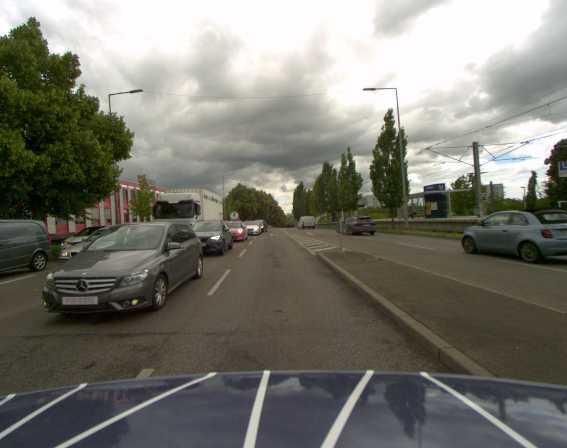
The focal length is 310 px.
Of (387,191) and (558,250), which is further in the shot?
(387,191)

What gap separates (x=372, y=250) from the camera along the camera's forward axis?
14.1 m

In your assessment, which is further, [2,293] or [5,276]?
[5,276]

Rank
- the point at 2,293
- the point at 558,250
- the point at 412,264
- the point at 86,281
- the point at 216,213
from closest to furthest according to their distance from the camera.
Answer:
the point at 86,281 < the point at 2,293 < the point at 558,250 < the point at 412,264 < the point at 216,213

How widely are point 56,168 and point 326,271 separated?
1337cm

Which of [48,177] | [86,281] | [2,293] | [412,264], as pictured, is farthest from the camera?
[48,177]

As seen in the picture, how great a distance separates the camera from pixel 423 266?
31.5ft

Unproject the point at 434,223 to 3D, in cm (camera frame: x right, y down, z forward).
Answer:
(1439, -8, 3004)

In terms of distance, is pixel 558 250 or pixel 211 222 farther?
pixel 211 222

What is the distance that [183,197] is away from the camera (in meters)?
17.9

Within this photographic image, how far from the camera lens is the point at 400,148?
26.2m

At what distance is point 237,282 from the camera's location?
7935 mm

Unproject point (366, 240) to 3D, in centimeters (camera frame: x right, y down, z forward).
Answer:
(501, 98, 1896)

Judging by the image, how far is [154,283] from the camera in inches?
196

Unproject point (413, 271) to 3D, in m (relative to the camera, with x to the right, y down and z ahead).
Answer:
(3.68, 1.33, 8.95)

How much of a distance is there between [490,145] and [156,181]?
160 ft

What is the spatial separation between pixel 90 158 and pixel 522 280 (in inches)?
674

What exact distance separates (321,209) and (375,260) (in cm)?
3809

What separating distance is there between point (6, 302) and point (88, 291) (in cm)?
394

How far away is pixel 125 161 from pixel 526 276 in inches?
760

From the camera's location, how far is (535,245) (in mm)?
8646

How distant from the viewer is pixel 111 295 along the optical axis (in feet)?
14.5

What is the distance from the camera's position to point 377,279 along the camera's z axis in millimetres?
7234
